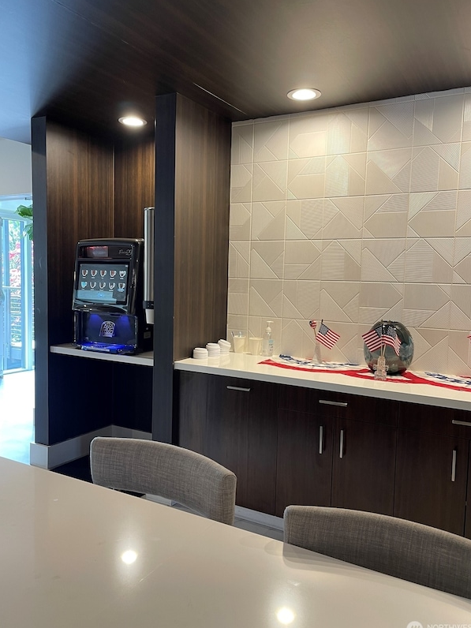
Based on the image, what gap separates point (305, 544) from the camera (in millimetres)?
1077

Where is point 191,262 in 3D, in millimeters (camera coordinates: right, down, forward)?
(-263, -308, 2953)

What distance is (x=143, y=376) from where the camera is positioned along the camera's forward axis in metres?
3.89

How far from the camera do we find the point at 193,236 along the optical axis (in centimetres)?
296

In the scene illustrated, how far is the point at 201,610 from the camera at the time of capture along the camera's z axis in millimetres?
811

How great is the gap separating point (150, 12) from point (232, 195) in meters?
1.48

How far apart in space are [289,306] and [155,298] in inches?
33.6

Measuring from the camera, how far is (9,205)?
576 centimetres

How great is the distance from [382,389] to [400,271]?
2.67ft

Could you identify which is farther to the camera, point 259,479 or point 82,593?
point 259,479

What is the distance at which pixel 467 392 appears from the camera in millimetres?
2270

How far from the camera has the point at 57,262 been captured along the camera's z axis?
3.45 metres

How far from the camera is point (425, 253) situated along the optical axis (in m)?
2.73

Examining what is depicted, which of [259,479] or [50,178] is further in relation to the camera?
[50,178]

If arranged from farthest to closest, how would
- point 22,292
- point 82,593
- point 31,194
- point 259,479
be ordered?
1. point 22,292
2. point 31,194
3. point 259,479
4. point 82,593

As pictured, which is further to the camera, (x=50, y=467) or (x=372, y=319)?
(x=50, y=467)

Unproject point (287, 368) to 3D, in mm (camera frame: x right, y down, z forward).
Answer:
(292, 307, 2775)

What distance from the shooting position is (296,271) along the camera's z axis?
312 cm

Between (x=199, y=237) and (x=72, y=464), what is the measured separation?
1.92m

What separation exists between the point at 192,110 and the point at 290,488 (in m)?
2.20

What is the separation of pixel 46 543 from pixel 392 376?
201cm

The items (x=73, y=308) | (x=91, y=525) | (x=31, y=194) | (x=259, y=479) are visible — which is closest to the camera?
(x=91, y=525)

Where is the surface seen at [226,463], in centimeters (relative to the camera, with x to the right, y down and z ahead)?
(-5, 84, 277)
